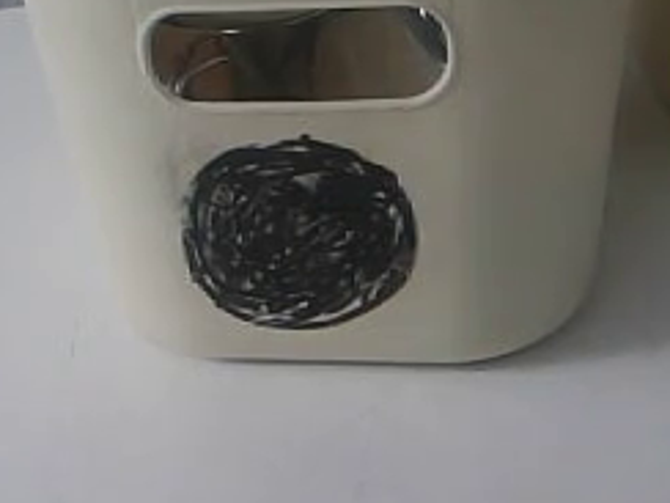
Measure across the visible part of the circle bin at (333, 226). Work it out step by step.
Real size ≈ 15.9 cm
Edges: (53, 96), (616, 96)
Size in pixels = 616 − 53 = 563 px
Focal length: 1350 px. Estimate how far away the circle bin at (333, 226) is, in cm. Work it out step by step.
Distance = focal length × real size / size in pixels = 1350 × 15.9 / 563 = 38.1 cm
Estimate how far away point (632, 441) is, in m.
0.40
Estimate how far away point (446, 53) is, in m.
0.35
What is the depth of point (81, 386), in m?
0.45
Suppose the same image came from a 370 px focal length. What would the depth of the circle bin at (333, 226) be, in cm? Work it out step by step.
Distance = focal length × real size / size in pixels = 370 × 15.9 / 563 = 10.4 cm
